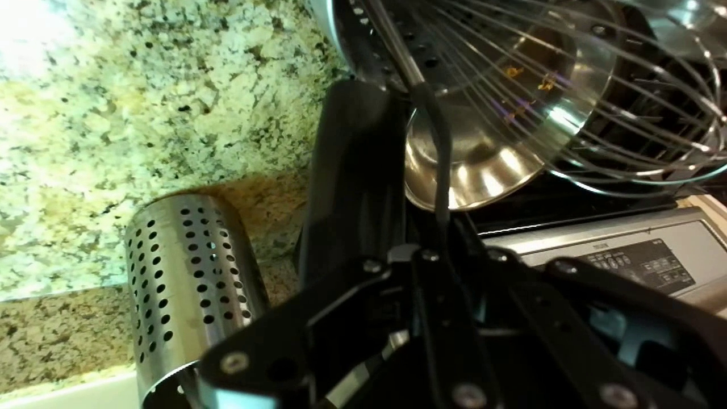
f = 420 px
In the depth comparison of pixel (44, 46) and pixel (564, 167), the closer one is pixel (44, 46).
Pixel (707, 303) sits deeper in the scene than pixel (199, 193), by 0.193 m.
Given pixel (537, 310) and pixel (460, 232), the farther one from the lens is pixel (460, 232).
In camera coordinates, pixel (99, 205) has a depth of 0.390 m.
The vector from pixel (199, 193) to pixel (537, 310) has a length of 0.393 m.
